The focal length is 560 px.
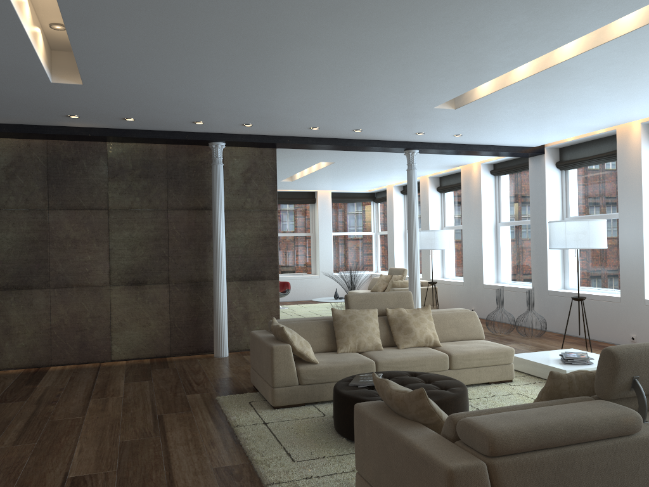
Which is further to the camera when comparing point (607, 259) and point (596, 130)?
point (607, 259)

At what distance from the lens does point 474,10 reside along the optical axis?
3721 millimetres

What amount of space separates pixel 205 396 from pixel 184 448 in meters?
1.45

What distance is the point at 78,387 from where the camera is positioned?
6061 mm

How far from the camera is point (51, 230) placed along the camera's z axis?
23.6 feet

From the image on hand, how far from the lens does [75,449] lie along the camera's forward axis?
414cm

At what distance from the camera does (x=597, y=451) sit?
94.6 inches

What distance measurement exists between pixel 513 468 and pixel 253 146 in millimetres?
6382

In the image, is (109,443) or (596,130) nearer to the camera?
(109,443)

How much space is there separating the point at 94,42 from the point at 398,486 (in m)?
3.66

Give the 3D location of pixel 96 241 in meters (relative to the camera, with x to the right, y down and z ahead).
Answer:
(-2.99, -0.02, 7.37)

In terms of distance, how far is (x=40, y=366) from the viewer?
7137 millimetres

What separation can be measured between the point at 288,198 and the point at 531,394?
429 inches

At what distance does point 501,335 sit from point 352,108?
466 cm

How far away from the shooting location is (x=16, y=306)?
23.2 feet

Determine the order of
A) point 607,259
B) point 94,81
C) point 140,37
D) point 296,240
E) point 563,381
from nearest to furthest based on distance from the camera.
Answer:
point 563,381
point 140,37
point 94,81
point 607,259
point 296,240

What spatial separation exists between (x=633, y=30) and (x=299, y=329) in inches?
151

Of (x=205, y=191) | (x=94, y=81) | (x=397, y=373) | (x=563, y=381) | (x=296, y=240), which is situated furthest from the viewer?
(x=296, y=240)

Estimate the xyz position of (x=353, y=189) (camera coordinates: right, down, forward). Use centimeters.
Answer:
(80, -146, 1517)

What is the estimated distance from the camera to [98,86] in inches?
207

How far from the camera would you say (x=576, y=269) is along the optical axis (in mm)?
8996

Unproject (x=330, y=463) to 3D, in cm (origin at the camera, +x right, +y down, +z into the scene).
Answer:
(4, 145, 371)

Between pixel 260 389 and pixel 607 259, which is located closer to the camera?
pixel 260 389
